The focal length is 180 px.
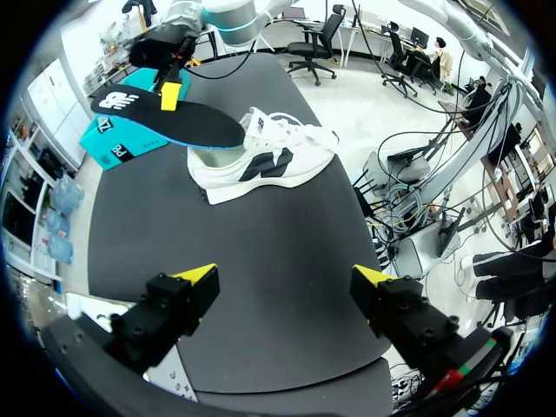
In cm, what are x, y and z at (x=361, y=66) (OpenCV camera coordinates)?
(141.2, -244.7, 233.4)

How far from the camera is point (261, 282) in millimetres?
276

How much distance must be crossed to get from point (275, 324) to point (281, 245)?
5.31 inches

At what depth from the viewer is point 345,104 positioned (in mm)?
1707

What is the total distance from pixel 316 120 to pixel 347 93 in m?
1.92

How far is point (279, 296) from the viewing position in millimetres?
266

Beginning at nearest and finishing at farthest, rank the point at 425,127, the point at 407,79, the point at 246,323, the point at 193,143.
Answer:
the point at 193,143 → the point at 246,323 → the point at 425,127 → the point at 407,79

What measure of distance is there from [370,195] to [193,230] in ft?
3.44

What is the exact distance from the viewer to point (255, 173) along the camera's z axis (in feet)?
0.99

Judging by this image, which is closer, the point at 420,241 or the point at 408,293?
the point at 408,293

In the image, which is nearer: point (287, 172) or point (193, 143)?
point (193, 143)

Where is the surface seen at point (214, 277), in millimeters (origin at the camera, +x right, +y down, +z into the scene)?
(-40, 43, 96)

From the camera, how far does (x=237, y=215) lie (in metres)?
0.32

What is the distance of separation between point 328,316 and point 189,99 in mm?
722

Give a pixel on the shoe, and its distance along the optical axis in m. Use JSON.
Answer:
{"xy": [261, 161], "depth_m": 0.290}

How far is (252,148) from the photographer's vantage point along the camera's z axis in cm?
26.9

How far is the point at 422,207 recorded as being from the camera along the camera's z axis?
0.78 metres

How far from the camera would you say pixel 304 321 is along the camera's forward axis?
249 millimetres
